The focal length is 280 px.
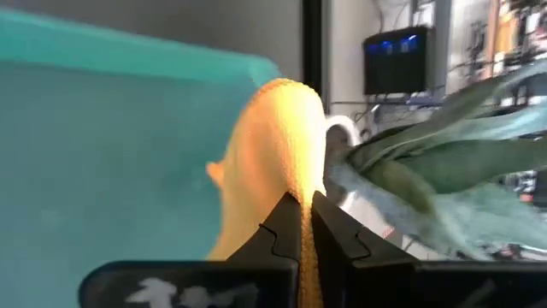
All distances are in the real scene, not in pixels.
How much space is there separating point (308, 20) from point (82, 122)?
24.4 centimetres

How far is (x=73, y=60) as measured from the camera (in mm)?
154

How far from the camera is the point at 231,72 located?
23.7cm

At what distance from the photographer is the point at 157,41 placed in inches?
7.41

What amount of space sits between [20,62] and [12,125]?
0.105ft

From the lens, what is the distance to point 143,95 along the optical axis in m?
0.184

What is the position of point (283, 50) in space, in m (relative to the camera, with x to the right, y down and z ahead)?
(0.009, -0.108, 0.285)

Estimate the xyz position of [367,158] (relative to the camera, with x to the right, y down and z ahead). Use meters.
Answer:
(0.062, 0.002, 0.188)

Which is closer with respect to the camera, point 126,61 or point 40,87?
point 40,87

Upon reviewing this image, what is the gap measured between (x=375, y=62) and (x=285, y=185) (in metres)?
2.202

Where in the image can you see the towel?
[273, 146]

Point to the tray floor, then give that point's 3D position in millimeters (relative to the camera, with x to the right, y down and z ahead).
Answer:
(102, 162), at (-106, 5, 169)

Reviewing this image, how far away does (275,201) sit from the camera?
0.112 metres

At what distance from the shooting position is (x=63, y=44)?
150 millimetres

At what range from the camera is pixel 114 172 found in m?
0.175

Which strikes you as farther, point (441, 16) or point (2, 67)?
point (441, 16)

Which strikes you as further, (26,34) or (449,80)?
(449,80)

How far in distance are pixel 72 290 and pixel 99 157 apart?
8.0 cm

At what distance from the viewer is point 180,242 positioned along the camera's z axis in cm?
21.5
